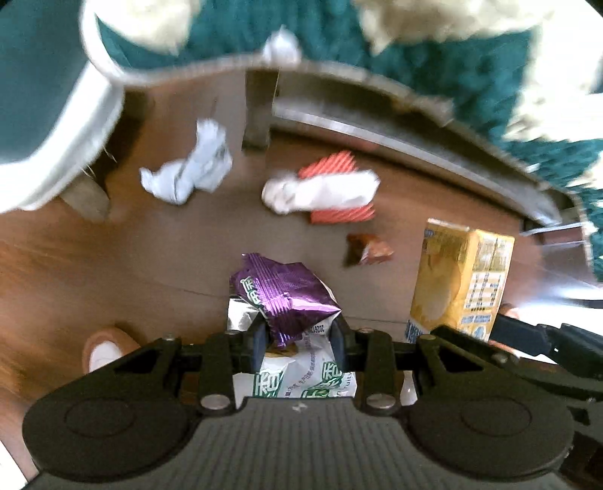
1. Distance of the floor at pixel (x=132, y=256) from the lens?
The depth is 35.1 cm.
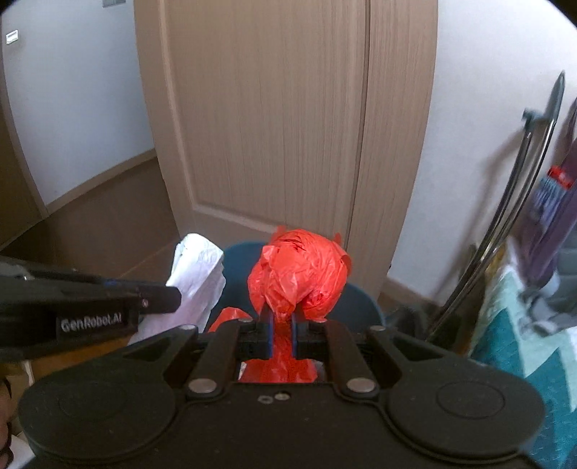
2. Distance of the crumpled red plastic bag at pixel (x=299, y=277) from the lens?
The depth is 13.7 cm.
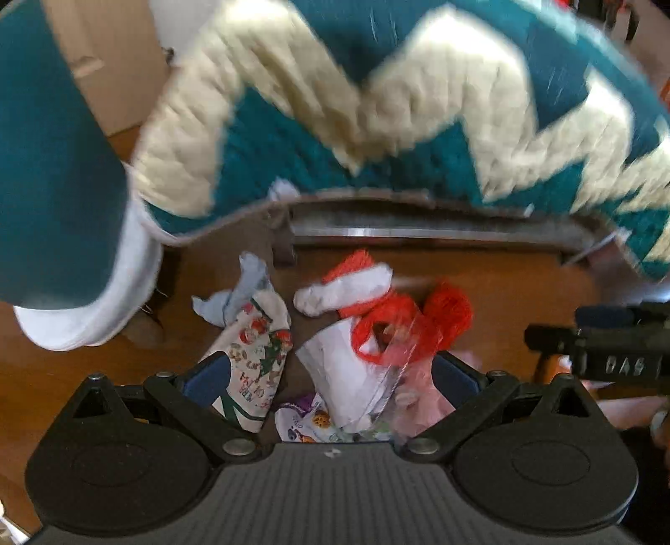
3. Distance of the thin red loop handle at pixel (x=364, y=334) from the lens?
The depth is 42.7 cm.
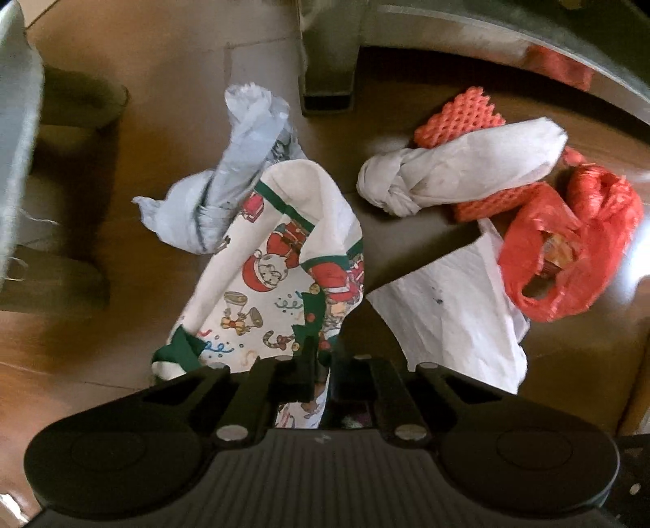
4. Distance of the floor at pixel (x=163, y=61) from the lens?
The depth is 18.6 cm.
